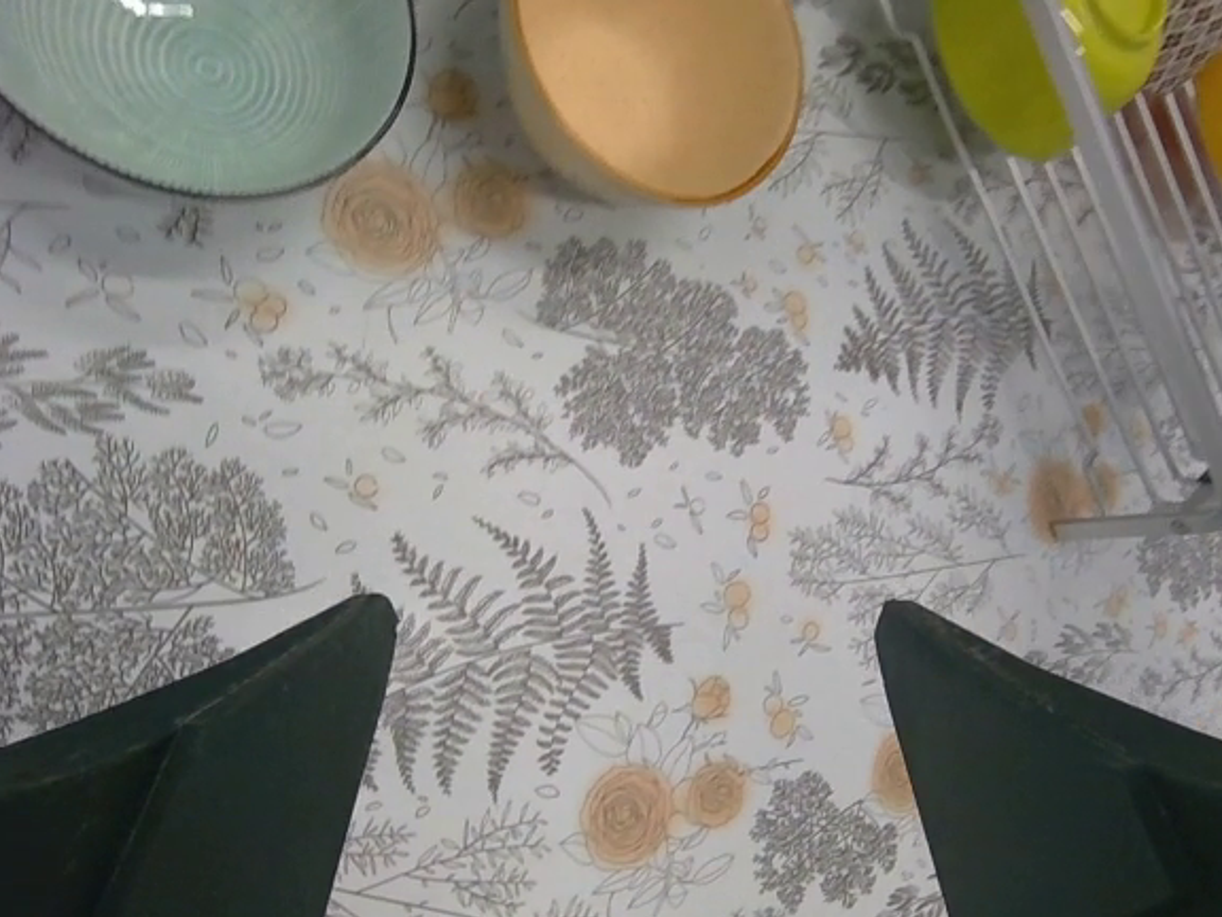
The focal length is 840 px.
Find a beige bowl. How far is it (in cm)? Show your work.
Position in the image: (660, 100)
Edges: (514, 102), (798, 102)
Span in pixels = 798 - 514 = 284 px
Actual span: about 10.1 cm
Distance = focal length * actual span / span in pixels = 840 * 10.1 / 284 = 29.9 cm
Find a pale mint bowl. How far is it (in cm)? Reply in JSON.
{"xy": [194, 96], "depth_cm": 25.6}
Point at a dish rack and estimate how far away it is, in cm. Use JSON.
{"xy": [1197, 302], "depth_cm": 52.1}
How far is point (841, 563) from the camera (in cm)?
37.7
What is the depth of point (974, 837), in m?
0.109
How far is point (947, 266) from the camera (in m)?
0.416
